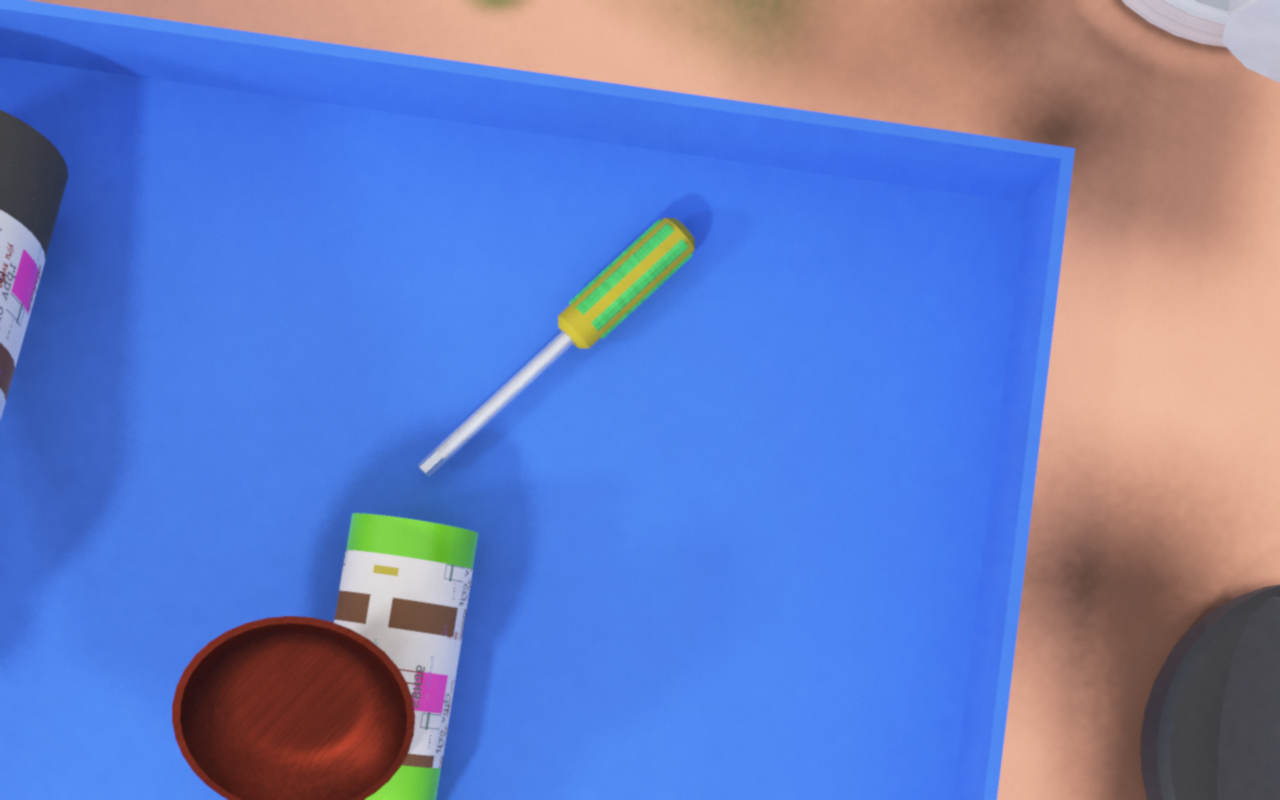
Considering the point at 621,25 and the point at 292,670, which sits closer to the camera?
the point at 292,670

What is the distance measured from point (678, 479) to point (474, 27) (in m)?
0.217

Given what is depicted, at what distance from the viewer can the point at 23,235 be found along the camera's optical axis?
2.519 feet

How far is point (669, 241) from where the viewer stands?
816 millimetres

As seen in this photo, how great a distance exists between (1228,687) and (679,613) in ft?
0.724

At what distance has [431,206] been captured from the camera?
83.9 cm

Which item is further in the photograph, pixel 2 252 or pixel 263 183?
pixel 263 183

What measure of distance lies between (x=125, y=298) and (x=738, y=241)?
0.263 meters

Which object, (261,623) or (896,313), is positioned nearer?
(261,623)

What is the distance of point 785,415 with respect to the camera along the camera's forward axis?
0.826m

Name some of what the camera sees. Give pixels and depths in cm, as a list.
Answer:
- screwdriver [587,319]: 81.2 cm

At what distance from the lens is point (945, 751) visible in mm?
806

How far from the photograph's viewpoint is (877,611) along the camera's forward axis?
0.814 metres

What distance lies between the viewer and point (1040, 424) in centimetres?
75.2

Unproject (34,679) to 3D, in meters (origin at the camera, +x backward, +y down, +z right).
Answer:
(-0.812, 0.116, -0.251)

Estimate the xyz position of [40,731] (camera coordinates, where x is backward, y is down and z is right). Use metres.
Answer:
(-0.809, 0.137, -0.248)

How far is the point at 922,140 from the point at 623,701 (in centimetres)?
25.9

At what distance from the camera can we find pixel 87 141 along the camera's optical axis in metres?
0.844
